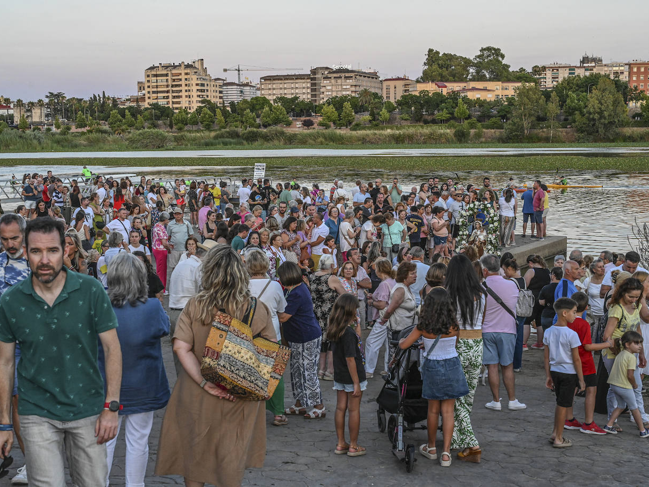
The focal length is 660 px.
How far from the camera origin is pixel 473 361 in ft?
19.3

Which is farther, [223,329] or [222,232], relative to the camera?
[222,232]

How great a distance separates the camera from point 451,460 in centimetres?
560

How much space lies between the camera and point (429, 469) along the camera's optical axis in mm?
5456

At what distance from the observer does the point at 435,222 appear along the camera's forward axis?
46.2ft

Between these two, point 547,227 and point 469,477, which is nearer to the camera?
point 469,477

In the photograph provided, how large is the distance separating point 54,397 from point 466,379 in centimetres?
364

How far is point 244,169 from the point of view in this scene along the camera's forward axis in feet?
172

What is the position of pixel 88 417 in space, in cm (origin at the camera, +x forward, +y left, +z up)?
(352, 125, -92)

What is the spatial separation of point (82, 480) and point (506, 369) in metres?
4.61

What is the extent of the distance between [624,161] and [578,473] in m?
54.4

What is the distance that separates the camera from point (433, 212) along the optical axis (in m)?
14.3

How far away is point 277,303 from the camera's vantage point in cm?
587

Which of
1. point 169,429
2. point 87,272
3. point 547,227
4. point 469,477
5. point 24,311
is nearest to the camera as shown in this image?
point 24,311

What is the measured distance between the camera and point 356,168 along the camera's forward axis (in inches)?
2097

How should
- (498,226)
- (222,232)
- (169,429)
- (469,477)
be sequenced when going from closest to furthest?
1. (169,429)
2. (469,477)
3. (222,232)
4. (498,226)

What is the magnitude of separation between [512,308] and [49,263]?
4.75 m

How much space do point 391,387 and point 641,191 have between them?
3147cm

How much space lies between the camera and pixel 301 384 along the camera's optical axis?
663 centimetres

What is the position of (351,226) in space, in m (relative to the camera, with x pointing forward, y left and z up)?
(12.99, -0.53, 0.33)

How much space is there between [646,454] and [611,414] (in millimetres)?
640

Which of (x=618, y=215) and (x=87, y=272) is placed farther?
(x=618, y=215)

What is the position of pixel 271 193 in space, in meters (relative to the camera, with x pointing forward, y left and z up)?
(21.17, 1.69, 1.60)
